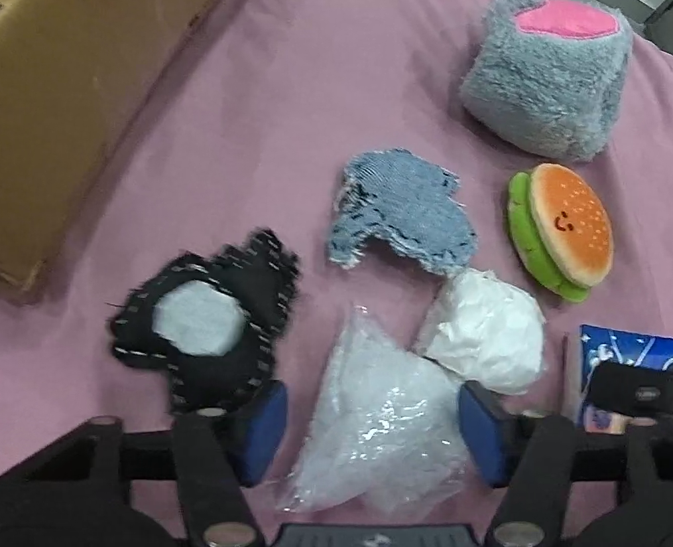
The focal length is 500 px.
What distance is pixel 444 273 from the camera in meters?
0.184

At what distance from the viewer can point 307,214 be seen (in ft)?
0.633

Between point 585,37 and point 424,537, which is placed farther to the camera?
point 585,37

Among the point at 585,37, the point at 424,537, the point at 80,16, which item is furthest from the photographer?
the point at 585,37

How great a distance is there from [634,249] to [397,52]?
0.513 ft

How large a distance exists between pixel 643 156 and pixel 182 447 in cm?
27.8

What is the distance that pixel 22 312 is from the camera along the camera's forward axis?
6.05 inches

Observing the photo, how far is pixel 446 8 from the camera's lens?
0.812ft

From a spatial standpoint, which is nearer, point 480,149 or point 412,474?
point 412,474

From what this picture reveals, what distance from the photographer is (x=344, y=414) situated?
140 millimetres

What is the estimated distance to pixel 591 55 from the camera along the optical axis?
0.170 meters

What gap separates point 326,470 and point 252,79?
16.5cm

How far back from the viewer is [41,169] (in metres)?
0.124

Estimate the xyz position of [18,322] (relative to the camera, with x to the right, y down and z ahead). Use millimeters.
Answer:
(-116, 18, 152)

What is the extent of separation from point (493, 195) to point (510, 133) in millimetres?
30

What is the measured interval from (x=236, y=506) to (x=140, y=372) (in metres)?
0.102

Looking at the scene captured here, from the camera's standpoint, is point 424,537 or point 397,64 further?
point 397,64

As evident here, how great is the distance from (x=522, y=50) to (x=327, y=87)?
0.089 meters

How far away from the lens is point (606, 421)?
0.563ft

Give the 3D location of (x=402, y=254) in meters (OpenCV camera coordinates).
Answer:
(0.024, -0.007, 0.179)

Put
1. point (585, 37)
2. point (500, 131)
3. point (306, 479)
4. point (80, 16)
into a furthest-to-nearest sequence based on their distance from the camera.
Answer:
point (500, 131), point (585, 37), point (306, 479), point (80, 16)

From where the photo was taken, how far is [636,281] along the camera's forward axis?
212 millimetres

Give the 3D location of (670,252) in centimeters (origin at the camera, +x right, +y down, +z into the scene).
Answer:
(17.9, -1.2, 22.3)
